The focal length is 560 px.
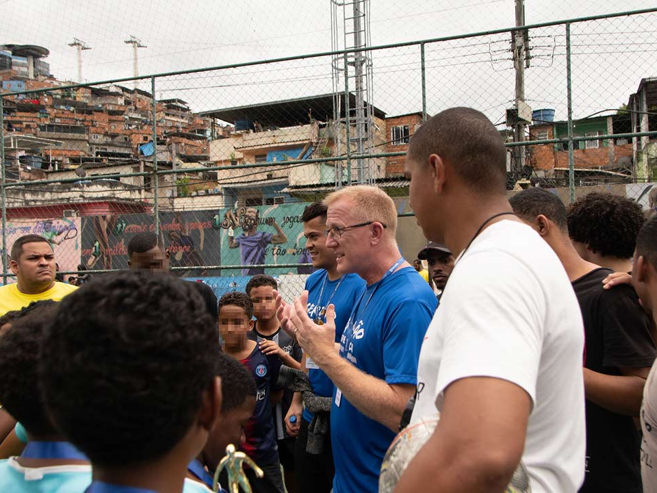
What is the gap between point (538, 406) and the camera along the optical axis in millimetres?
1220

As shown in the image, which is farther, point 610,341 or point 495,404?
point 610,341

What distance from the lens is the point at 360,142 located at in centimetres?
969

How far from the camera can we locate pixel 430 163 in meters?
1.47

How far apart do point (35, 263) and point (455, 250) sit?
3995mm

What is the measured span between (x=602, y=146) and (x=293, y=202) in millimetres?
5567

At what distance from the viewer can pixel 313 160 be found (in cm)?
650

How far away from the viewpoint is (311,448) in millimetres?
3034

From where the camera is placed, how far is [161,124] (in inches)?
600

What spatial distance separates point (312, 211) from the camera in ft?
12.7

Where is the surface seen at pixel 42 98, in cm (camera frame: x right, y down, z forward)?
(-2625, -1359, 5204)

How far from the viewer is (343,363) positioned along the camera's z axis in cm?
212

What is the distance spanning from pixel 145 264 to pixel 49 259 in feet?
4.36

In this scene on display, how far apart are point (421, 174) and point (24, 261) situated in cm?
398

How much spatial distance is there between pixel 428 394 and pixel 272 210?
31.7 ft

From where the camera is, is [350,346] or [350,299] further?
[350,299]

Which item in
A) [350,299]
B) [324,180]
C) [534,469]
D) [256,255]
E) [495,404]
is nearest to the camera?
[495,404]

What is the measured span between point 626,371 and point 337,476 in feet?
4.28

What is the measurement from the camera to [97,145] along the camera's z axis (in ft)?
152

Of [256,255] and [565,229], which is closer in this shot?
[565,229]

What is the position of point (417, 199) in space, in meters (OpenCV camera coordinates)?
(0.24, -0.13, 1.52)

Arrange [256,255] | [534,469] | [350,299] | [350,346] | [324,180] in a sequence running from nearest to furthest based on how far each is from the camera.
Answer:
[534,469] → [350,346] → [350,299] → [256,255] → [324,180]

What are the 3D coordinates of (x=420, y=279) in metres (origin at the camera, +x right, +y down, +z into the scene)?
(0.42, 0.15, 2.54)
